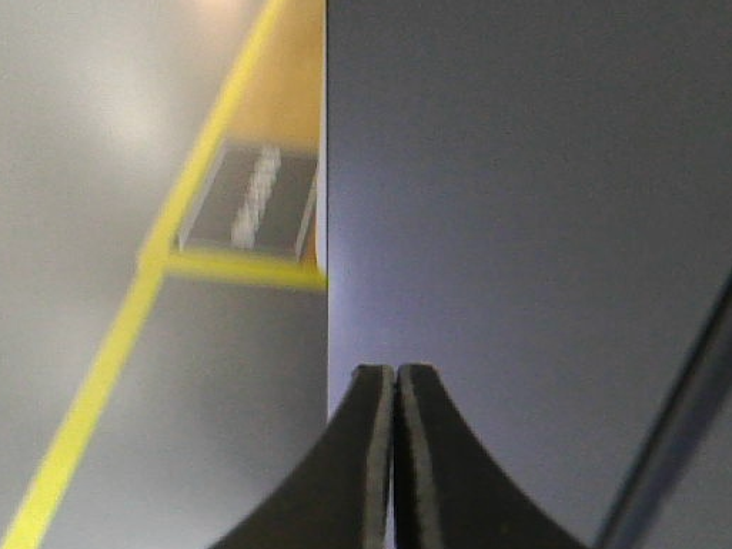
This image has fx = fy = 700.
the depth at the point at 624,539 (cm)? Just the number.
98.4
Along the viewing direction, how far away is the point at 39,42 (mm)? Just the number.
2167
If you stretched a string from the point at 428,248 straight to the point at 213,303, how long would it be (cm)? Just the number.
91.6
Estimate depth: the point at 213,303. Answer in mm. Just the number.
1479
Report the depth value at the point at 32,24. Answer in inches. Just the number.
88.0
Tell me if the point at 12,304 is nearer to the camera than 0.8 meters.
No.
